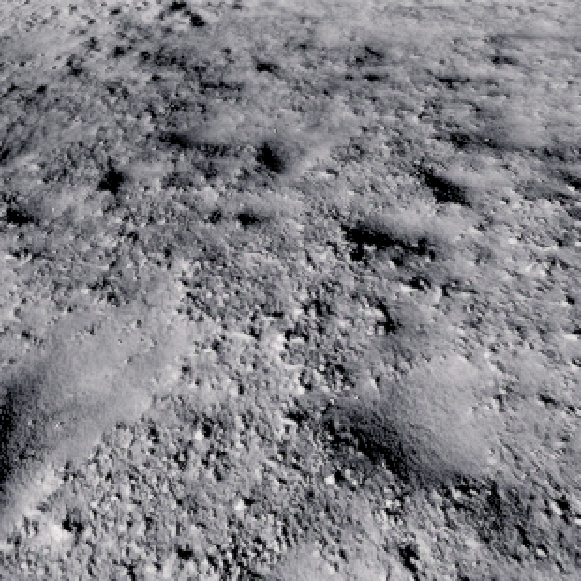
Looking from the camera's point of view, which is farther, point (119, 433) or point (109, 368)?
point (109, 368)

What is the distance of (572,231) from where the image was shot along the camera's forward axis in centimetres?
479

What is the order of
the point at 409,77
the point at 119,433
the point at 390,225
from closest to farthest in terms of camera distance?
the point at 119,433
the point at 390,225
the point at 409,77

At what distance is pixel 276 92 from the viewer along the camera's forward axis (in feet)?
30.1

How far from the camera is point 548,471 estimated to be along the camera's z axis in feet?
10.7

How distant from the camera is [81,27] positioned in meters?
15.8

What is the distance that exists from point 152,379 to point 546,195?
373cm

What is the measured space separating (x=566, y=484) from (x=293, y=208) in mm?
3802

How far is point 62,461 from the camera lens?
4.27 m

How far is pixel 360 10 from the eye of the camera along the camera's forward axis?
1252cm

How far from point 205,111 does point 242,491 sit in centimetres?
662

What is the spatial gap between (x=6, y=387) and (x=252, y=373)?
187cm

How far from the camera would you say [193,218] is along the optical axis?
6.43 m

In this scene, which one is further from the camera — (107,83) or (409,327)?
(107,83)

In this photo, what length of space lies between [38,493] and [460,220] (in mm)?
3712

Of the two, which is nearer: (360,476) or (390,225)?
(360,476)

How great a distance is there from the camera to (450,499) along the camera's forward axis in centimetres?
330

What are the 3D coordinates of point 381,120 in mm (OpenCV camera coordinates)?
(1187, -2210, 7505)

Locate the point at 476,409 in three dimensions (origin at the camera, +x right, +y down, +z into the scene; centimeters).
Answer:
(116, 72, 368)

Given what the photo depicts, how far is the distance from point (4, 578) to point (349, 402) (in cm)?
203

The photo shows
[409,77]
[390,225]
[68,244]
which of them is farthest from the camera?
[409,77]

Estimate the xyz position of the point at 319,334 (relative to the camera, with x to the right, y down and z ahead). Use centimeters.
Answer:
(24, 31, 456)

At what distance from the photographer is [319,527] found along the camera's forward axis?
3.41m
